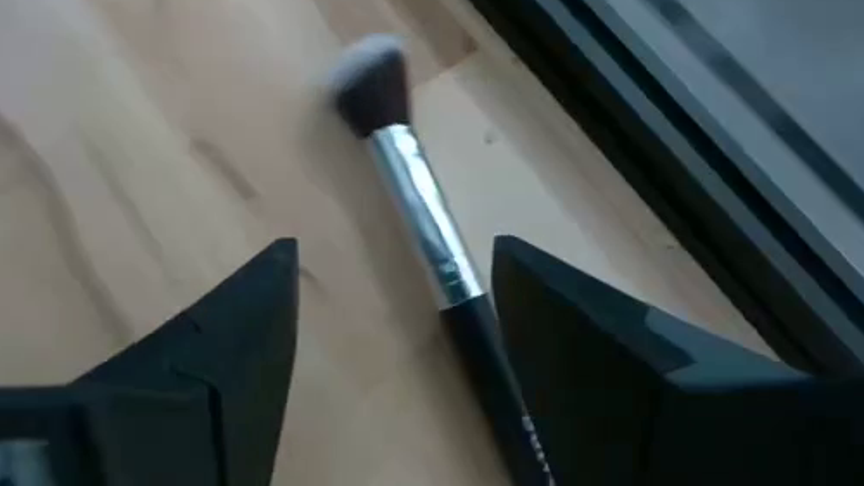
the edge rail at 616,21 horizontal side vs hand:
right
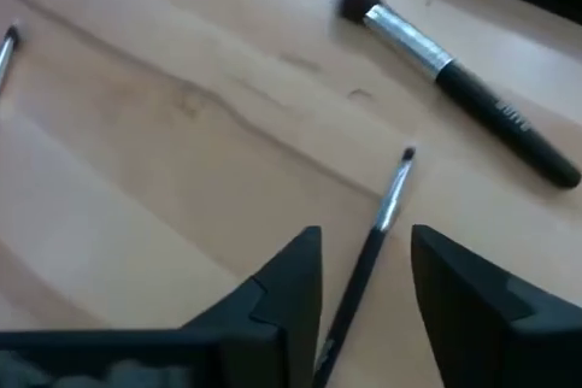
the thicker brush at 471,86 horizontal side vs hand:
right
